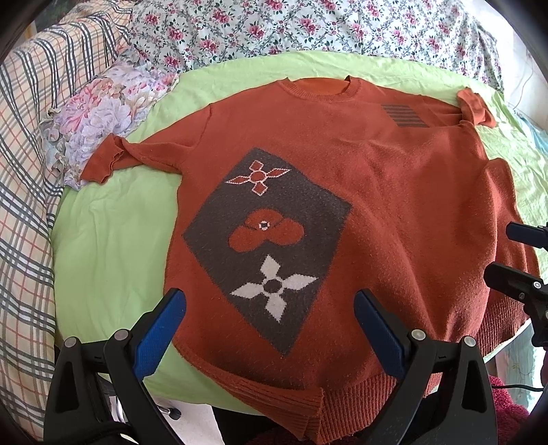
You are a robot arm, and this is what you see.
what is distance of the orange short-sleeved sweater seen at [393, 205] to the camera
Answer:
Roughly 20.3 centimetres.
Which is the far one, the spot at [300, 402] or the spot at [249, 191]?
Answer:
The spot at [249, 191].
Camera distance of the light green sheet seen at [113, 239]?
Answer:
Roughly 26.0 centimetres.
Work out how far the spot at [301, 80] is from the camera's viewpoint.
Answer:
Roughly 36.1 centimetres.
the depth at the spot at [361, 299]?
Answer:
Roughly 9.9 centimetres.
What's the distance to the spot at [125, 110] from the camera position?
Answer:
Roughly 37.9 centimetres.
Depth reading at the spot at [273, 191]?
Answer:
Roughly 23.8 centimetres.
